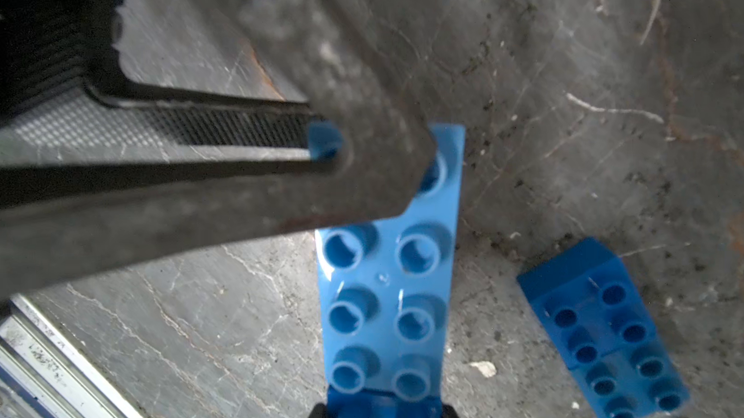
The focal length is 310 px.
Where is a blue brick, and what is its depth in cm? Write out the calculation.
Location: (582, 293)
Endpoints: (560, 255), (649, 414)
Size in the image = √((649 − 560)² + (414 − 255)²) = 182 px
Physical size ≈ 6.6 cm
Depth = focal length × physical size ÷ size in the image = 310 × 6.6 ÷ 182 = 11.2 cm
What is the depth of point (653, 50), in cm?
9.7
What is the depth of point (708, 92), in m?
0.10
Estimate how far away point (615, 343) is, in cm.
11.1
